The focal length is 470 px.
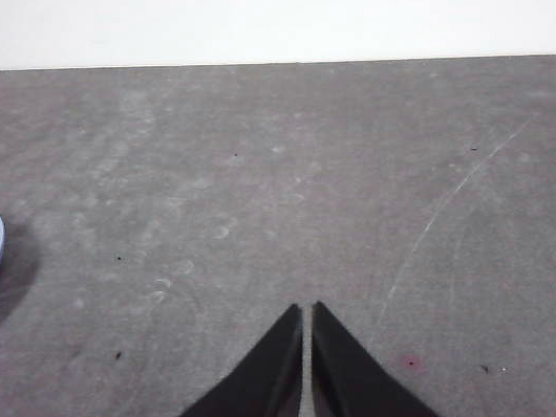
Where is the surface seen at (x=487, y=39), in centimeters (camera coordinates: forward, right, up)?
(66.3, 29.9, 24.2)

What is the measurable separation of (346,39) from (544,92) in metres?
0.275

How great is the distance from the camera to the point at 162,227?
36.8 centimetres

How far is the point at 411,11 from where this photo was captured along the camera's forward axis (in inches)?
25.61

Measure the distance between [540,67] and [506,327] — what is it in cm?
49.9

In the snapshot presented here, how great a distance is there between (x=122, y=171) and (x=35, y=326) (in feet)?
0.631

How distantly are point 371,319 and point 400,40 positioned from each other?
518mm

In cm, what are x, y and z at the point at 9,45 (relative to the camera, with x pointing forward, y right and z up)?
(72.6, -39.6, 24.2)

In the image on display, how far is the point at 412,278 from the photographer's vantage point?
30.1 cm

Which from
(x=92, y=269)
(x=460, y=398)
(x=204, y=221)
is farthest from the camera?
(x=204, y=221)

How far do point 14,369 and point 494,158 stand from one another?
40.0 centimetres

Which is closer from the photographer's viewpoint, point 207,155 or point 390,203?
point 390,203

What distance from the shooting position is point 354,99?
570 mm

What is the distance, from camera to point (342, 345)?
3.79 inches

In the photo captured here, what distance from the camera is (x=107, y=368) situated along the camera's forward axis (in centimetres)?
26.0

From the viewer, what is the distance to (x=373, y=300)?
0.287 m

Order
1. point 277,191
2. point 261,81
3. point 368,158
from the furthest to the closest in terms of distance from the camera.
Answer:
point 261,81 → point 368,158 → point 277,191

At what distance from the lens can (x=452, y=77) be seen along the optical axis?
61.5 cm

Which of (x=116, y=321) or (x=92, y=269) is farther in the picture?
(x=92, y=269)

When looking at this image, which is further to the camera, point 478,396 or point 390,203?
point 390,203

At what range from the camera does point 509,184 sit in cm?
38.7

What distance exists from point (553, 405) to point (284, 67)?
0.570 metres

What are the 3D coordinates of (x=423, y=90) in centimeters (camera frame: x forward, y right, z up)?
(58.1, 18.1, 14.7)
